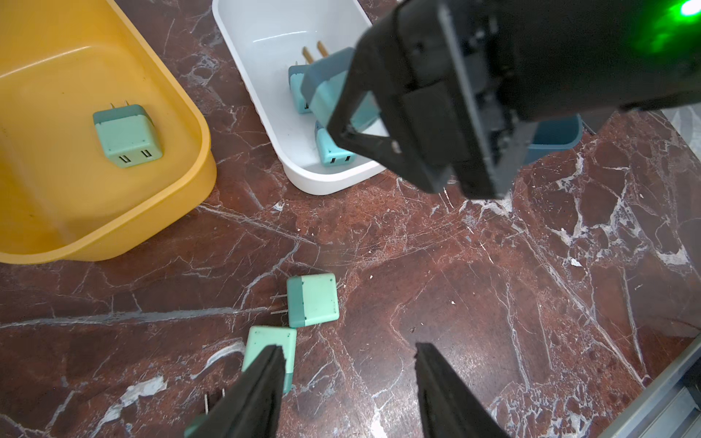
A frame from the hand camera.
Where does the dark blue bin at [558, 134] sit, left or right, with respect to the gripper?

right

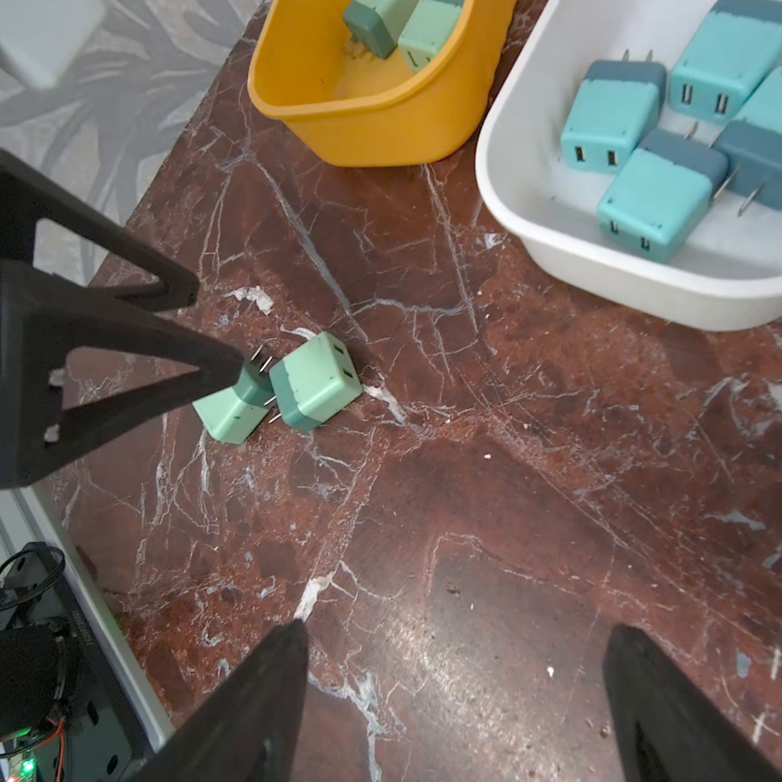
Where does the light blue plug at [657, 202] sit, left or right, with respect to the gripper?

right

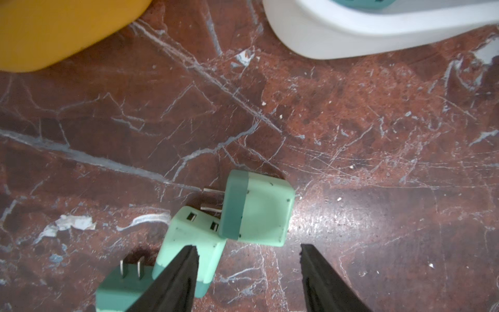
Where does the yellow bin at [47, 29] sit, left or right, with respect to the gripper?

left

